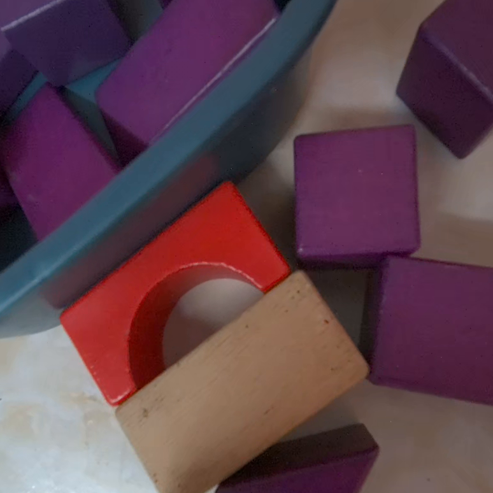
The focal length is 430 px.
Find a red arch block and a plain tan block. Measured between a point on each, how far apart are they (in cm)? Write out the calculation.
Red arch block: pixel (215, 243), depth: about 11.0 cm
Plain tan block: pixel (279, 362), depth: about 10.5 cm
Difference in the image plane: about 3.2 cm
Depth difference = 11.0 - 10.5 = 0.5 cm
Distance = sqrt(difference in the image plane^2 + depth difference^2) = sqrt(3.2^2 + 0.5^2) = 3.2 cm
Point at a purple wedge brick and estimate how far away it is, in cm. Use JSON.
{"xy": [220, 14], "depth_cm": 11.9}
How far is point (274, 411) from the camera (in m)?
0.10
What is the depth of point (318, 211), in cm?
10.6
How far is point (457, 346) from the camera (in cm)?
9.9
